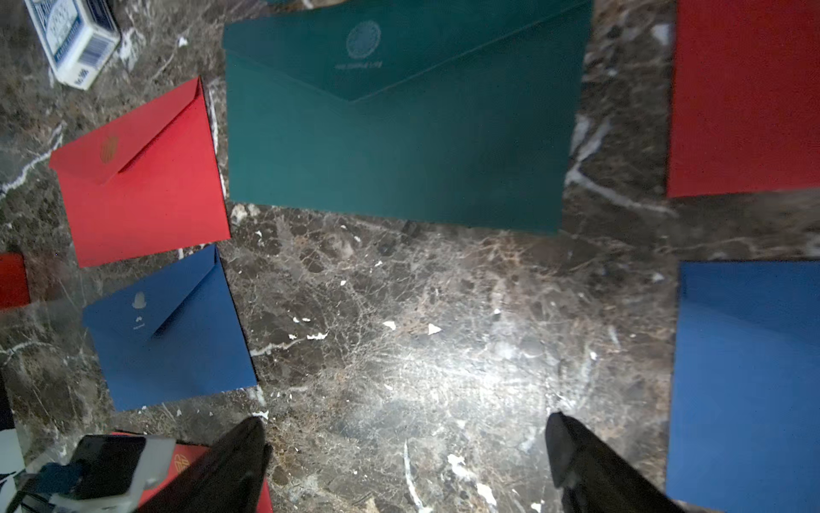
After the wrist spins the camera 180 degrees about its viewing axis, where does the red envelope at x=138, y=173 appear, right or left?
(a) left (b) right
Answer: b
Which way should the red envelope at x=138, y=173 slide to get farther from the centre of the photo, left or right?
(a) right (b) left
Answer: b
